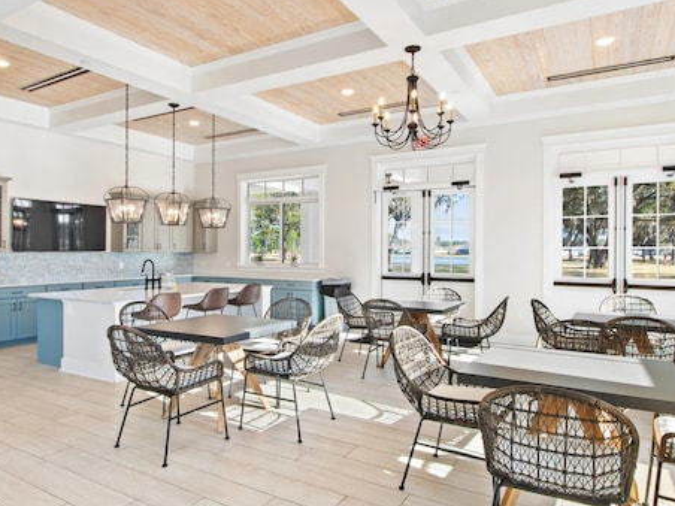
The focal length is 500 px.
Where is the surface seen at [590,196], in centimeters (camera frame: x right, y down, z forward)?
(316, -72, 627)

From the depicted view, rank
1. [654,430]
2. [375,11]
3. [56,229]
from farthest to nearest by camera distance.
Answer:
[56,229] → [375,11] → [654,430]

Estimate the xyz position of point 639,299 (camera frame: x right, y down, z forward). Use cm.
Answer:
(317, 48, 530)

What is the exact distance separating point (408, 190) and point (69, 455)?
559 centimetres

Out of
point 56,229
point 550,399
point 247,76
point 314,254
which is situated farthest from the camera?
point 314,254

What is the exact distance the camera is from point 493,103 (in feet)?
21.4

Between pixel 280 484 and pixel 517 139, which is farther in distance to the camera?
pixel 517 139

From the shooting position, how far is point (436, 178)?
23.9 ft

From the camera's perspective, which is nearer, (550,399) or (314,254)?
(550,399)

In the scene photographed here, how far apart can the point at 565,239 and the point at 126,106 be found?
580cm

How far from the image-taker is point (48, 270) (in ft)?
24.1

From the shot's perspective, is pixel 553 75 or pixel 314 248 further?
pixel 314 248

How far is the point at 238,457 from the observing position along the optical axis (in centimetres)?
323

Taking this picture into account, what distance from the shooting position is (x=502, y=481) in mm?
2092

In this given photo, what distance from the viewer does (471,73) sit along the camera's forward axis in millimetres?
5391

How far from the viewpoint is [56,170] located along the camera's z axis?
24.2 ft

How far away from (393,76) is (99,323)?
4.14 metres

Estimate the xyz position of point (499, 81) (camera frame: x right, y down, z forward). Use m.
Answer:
(1.90, -2.02, 5.82)

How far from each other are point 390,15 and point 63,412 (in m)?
4.04

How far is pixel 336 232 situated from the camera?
8089 mm

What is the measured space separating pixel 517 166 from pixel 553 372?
4471 mm

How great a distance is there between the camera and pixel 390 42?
4.05 m

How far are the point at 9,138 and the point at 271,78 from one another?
14.2 ft
